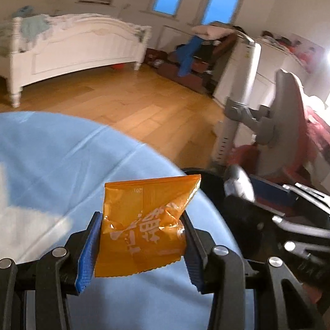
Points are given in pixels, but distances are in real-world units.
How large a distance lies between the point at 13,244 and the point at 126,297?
11.8cm

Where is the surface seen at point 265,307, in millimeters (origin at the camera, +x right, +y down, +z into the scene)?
(42, 55, 51)

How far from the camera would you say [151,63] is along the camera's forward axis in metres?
2.86

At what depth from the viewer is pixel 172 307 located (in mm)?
140

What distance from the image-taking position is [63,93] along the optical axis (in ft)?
4.57

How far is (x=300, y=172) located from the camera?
0.50 metres

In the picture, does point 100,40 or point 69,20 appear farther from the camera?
point 100,40

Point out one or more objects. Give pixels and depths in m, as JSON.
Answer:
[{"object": "orange snack wrapper", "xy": [144, 224], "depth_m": 0.099}]

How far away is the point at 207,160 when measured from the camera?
137.6cm

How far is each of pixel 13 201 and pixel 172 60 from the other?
2970mm

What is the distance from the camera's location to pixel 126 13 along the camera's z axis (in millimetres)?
2841

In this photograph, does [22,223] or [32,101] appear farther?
[32,101]

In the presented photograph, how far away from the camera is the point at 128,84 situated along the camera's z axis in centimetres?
195.6

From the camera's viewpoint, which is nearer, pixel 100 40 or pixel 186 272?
pixel 186 272

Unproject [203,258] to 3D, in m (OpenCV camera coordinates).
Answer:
(0.017, 0.040, 0.074)

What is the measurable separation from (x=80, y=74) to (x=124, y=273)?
2204mm

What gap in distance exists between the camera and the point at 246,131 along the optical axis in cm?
149.3

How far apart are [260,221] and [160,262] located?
0.08 metres
